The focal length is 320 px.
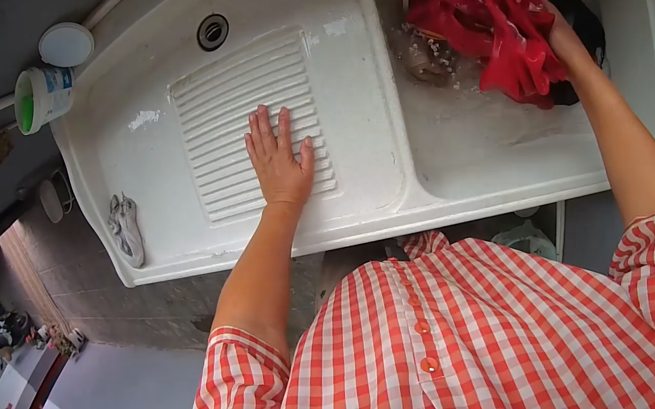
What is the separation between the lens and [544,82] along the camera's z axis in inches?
11.43

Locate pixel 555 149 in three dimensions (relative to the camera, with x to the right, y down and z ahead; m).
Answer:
(0.442, -0.119, 0.495)

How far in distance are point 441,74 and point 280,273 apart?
0.41 metres

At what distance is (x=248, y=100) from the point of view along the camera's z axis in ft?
1.57

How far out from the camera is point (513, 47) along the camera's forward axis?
26.6 cm

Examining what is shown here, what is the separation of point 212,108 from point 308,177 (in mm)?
215

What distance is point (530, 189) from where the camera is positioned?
398 mm

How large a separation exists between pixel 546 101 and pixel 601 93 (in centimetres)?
24.9

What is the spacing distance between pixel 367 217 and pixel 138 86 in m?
0.53

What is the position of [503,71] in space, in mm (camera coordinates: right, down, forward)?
(194, -159, 298)

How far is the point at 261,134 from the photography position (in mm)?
474

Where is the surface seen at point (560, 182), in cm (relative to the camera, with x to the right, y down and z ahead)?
(35.5, -3.9, 38.6)

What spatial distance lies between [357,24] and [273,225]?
31.5 centimetres

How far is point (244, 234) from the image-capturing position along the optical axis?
551mm

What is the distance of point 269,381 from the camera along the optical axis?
226mm

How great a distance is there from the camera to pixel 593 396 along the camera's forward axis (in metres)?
0.11

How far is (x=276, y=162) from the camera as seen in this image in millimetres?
467

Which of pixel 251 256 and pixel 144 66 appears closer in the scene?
pixel 251 256

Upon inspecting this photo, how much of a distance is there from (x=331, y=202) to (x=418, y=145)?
0.639ft

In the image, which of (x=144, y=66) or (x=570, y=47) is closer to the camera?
(x=570, y=47)
